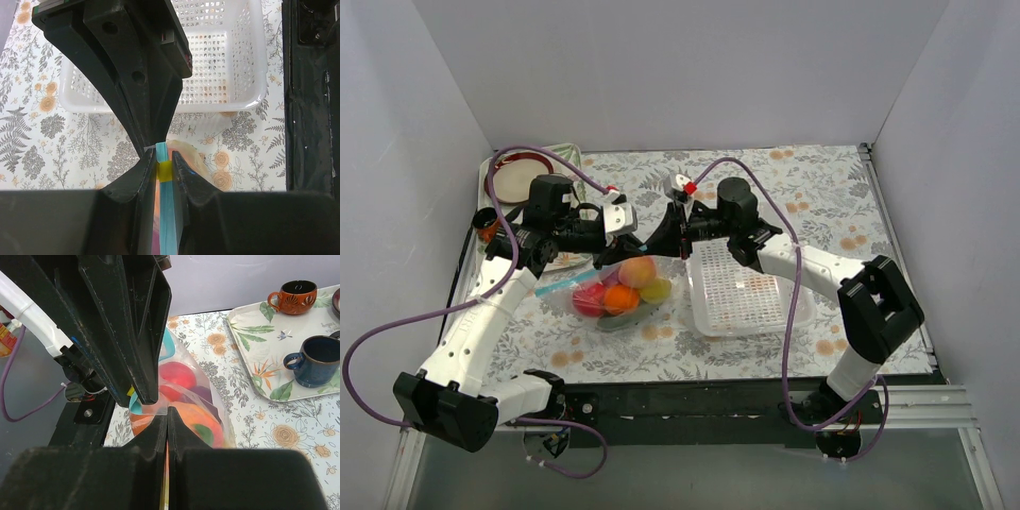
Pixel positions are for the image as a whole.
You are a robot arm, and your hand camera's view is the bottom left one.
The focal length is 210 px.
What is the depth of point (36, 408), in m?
0.511
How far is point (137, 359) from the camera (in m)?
0.109
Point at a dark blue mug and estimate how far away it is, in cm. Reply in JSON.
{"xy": [319, 364], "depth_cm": 32.9}
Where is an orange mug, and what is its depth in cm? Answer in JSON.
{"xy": [292, 296], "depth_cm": 47.2}
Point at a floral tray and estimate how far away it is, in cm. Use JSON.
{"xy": [260, 351], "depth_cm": 47.0}
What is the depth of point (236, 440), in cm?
36.5
